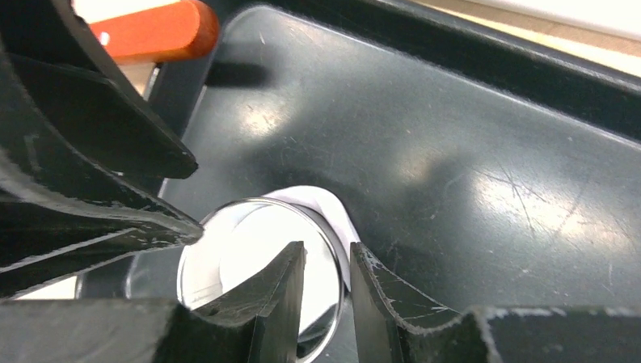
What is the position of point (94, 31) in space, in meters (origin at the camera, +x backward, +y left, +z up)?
(-0.196, 0.123, 0.082)

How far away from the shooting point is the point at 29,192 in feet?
0.226

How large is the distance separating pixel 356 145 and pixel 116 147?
0.108 metres

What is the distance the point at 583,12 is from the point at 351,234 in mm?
132

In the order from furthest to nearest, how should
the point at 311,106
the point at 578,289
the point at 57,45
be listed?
1. the point at 311,106
2. the point at 578,289
3. the point at 57,45

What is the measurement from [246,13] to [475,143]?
14.6cm

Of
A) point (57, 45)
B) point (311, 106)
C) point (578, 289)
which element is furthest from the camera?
point (311, 106)

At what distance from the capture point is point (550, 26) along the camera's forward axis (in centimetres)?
14.9

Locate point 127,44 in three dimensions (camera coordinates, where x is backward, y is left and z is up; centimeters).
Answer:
(-18.3, 9.9, 7.0)

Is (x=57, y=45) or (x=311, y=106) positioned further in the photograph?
(x=311, y=106)

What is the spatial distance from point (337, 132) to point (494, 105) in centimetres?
7.7

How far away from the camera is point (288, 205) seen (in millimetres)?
166

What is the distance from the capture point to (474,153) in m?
0.164

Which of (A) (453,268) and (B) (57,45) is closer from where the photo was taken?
(B) (57,45)

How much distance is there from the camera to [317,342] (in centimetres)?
16.4

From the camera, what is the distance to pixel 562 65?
0.440 ft

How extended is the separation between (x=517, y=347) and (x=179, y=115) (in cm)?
21.3

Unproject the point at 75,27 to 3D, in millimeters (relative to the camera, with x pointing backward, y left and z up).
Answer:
(-105, 72, 45)

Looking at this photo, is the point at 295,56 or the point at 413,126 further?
the point at 295,56

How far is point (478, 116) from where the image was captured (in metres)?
0.164

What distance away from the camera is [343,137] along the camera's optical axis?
7.29 inches

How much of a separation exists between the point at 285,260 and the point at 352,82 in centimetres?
10.6

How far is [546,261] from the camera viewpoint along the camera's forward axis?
6.03 inches
